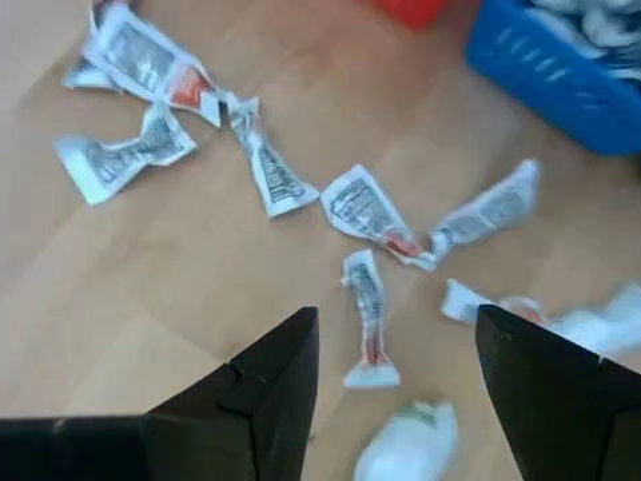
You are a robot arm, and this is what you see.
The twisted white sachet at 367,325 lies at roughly 19.1 cm from the camera.
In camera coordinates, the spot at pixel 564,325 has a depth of 19.5 cm.
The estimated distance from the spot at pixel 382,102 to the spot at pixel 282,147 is 5.4 cm.
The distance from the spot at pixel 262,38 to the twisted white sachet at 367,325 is 14.3 cm.
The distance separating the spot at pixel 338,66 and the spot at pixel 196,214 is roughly 9.7 cm.
